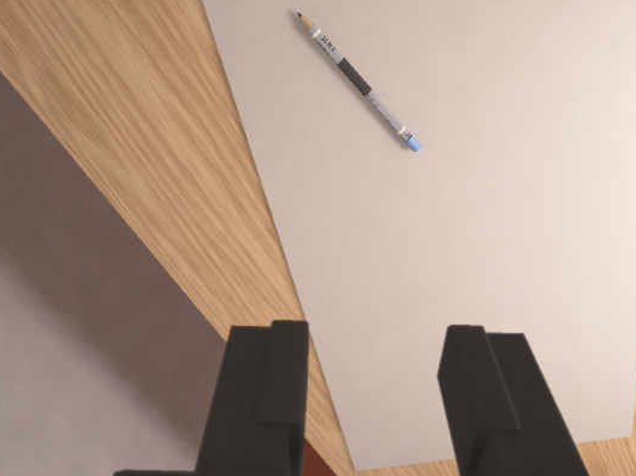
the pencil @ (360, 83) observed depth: 33.3 cm
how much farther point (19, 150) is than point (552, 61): 40.5 cm
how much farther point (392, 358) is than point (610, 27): 15.6 cm
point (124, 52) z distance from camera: 33.9 cm
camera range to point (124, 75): 34.7 cm
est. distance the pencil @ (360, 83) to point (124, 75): 16.5 cm
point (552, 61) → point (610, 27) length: 3.9 cm
